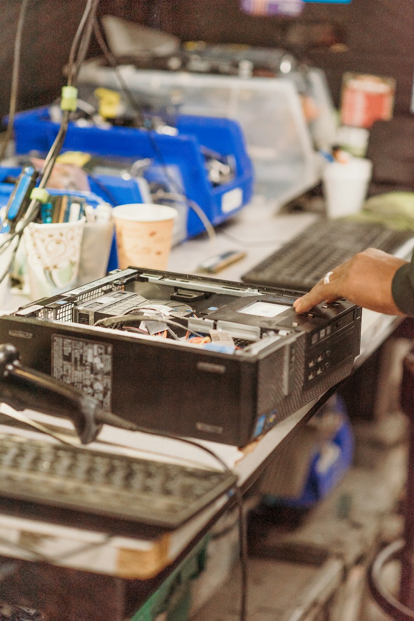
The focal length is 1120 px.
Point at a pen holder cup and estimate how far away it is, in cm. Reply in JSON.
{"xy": [52, 256], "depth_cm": 133.8}
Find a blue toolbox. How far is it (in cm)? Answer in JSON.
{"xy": [163, 158], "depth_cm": 167.3}
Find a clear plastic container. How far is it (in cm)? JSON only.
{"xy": [241, 105], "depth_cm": 191.5}
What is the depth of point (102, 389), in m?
1.136
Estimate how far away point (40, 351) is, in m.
1.157
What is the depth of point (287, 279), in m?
1.456
